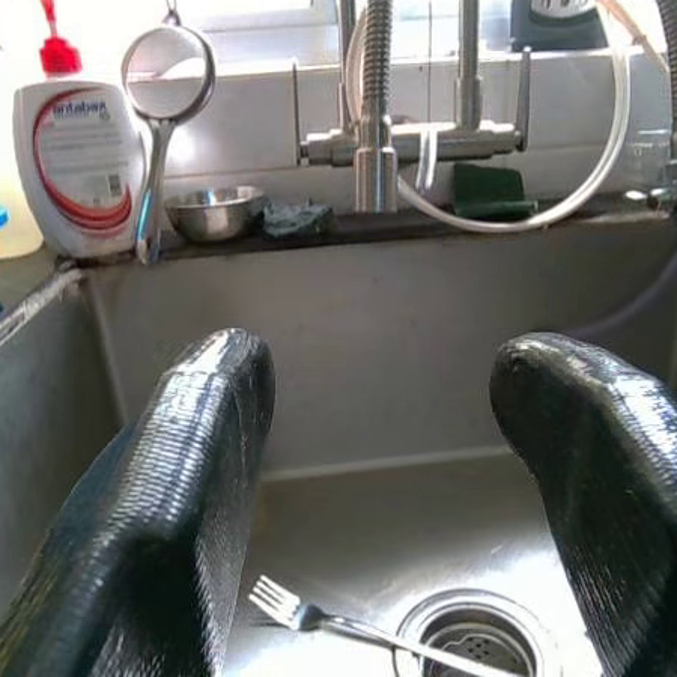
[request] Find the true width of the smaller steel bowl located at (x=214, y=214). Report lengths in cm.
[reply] 7.2 cm
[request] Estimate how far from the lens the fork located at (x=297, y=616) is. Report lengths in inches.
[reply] 16.9 in
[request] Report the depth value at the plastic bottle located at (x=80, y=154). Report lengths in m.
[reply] 0.452 m
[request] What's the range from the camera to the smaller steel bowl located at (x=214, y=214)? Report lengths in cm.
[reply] 47.5 cm
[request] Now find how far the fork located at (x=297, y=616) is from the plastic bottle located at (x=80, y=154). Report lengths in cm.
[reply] 37.7 cm
